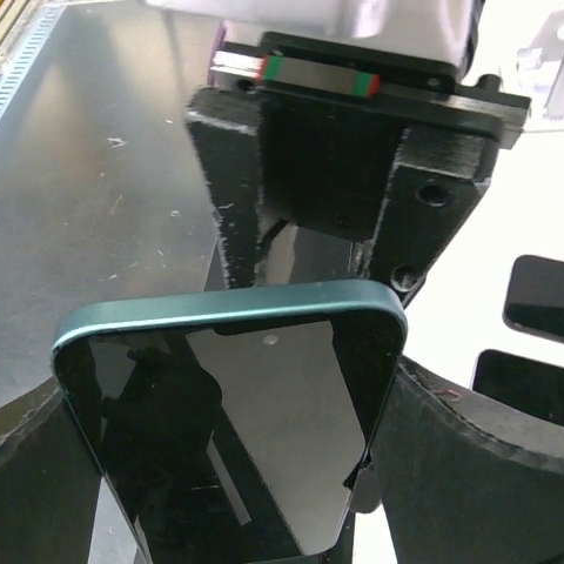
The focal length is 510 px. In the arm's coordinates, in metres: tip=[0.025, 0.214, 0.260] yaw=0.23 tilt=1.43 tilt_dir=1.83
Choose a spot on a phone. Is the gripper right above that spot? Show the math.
Phone: at (226, 384)
Where the gripper would land: (301, 491)
Offset right in the picture ~ 0.006 m (measured in the arm's xy plane; from this camera angle, the point appears left of the landing spot)
Offset up in the picture ~ -0.024 m (measured in the arm's xy plane; from this camera angle, the point appears above the landing spot)
Picture right, in the arm's axes = (cos(yaw), sin(yaw)) = (cos(0.23), sin(0.23)) = (0.974, 0.228)
Picture up, in the arm's axes = (-sin(yaw), cos(yaw)) = (-0.228, 0.974)
Move = offset right * picture right + offset up * picture up = 0.006 * (0.974, 0.228) + (-0.024) * (-0.228, 0.974) = (0.011, -0.022) m
Target = tip + move = (0.025, 0.214) + (0.011, -0.022) = (0.036, 0.192) m
Distance to move = sqrt(0.011**2 + (-0.022)**2) = 0.025 m
Lined up (within 0.02 m)? 0.025 >= 0.02, so no
